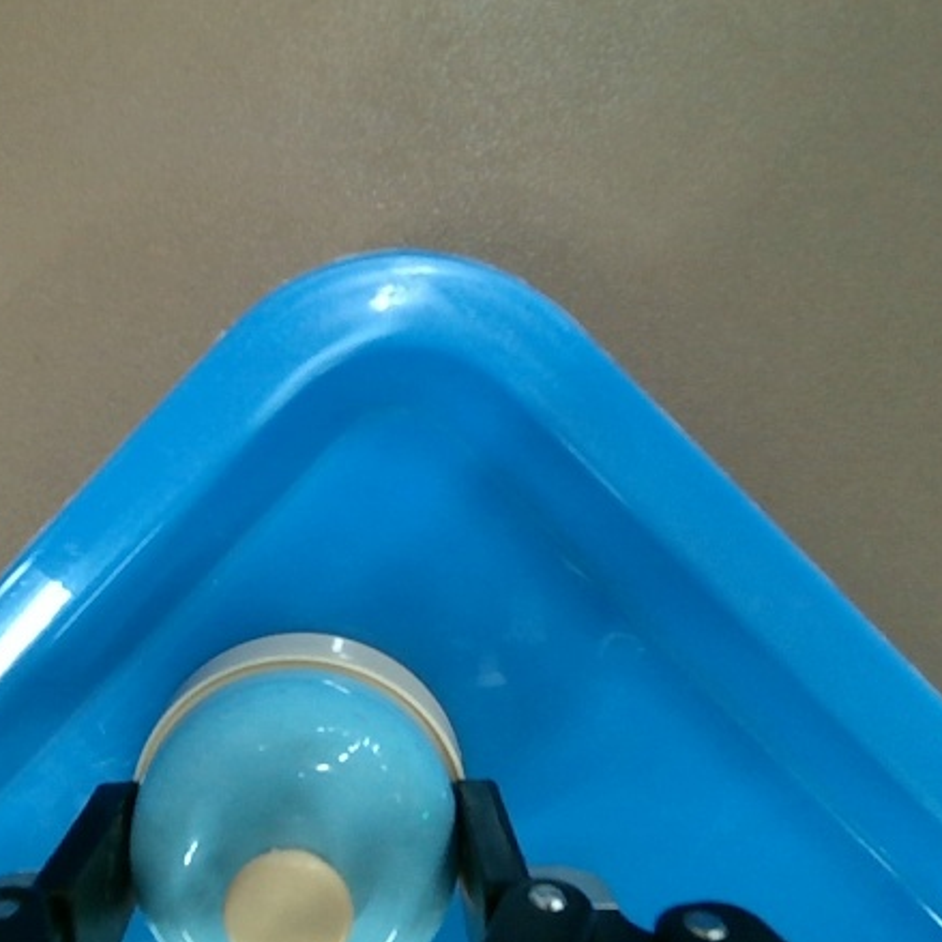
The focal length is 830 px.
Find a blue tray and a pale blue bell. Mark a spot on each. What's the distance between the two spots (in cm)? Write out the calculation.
Blue tray: at (368, 295), depth ≈ 12.4 cm
Pale blue bell: at (292, 822), depth ≈ 12.9 cm
Difference across the image ≈ 8.2 cm
Depth difference = 12.9 − 12.4 = 0.5 cm
Distance = √(difference across the image² + depth difference²) = √(8.2² + 0.5²) = 8.2 cm
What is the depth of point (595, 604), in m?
0.16
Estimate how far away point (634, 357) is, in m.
0.16
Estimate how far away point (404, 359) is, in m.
0.13
